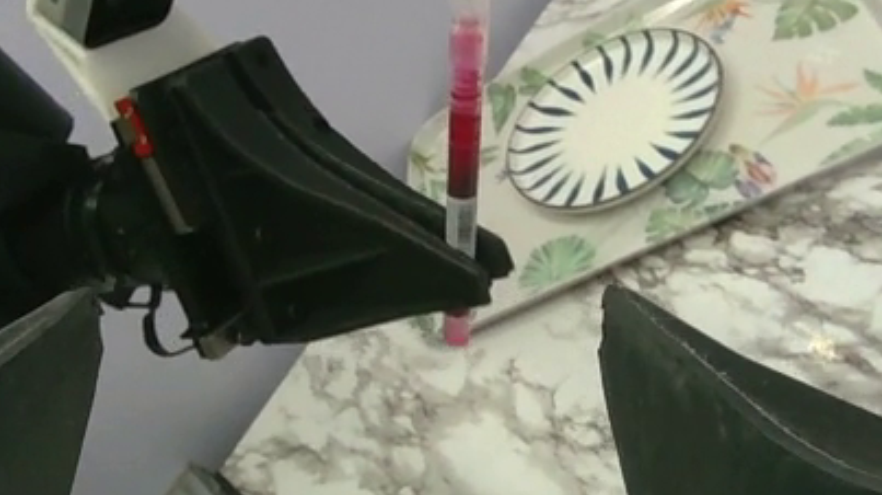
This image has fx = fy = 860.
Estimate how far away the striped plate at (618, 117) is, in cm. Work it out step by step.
Real size ~ 20.1 cm
Edges: (521, 194), (710, 48)
Size in pixels = sqrt((710 - 521)**2 + (194 - 48)**2) = 239 px
Depth = focal length * real size / size in pixels = 860 * 20.1 / 239 = 72.3 cm
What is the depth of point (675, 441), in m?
0.110
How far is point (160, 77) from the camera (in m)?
0.278
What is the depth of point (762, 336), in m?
0.559
